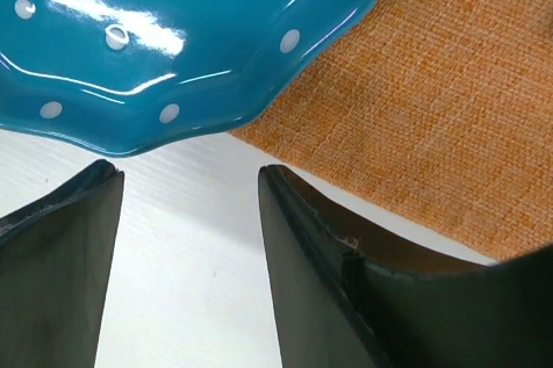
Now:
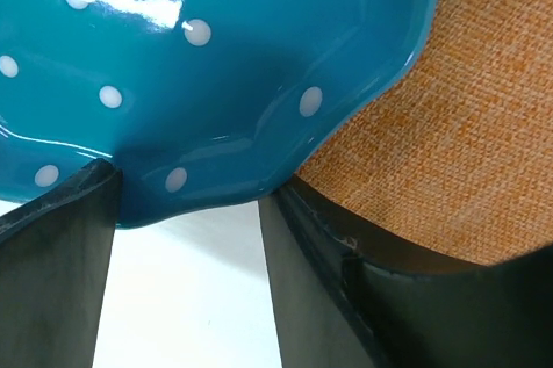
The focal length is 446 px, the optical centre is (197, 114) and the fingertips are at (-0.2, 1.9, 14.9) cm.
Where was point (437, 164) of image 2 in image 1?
[404, 95]
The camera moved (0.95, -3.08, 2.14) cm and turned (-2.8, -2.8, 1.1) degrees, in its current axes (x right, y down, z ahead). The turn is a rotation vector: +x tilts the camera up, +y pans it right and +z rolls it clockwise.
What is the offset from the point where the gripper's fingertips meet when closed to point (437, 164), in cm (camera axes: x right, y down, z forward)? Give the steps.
Match in image 1: (404, 95)
Lens distortion: small
With the camera's turn undone = (404, 95) rotated by (2.8, 2.8, -1.1) degrees = (431, 68)
Parallax in y = 68 − 164 = -96 px
Pixels from centre = 68 − 114 = -46 px
Depth = (focal length × move down − pixels from centre × move ahead) ÷ parallax = (446 × (-3.08) − (-46) × 2.14) ÷ (-96) = (-1373.68 − (-98.44)) ÷ (-96) = -1275.24 ÷ (-96) = 13.3 cm
Right of the camera = (x − centre x) × depth ÷ focal length = (437 − 197) × 13.3 ÷ 446 = 7.2 cm
Down from the camera = (y − centre y) × depth ÷ focal length = (164 − 114) × 13.3 ÷ 446 = 1.5 cm
Offset = (right, down, depth) − fingertips = (7.2, 1.5, 13.3) − (-0.2, 1.9, 14.9) = (7.4, -0.4, -1.6) cm
Is that point where the fingertips would close? no
